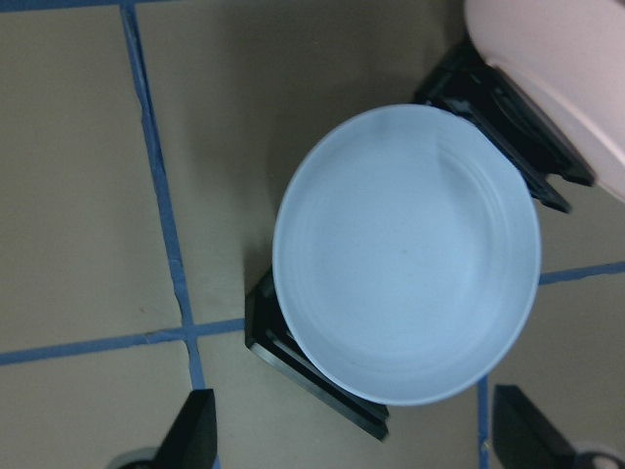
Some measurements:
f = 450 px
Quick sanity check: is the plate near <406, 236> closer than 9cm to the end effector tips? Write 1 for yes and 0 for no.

0

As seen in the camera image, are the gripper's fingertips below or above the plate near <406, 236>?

below

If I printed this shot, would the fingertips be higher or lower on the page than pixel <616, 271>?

lower

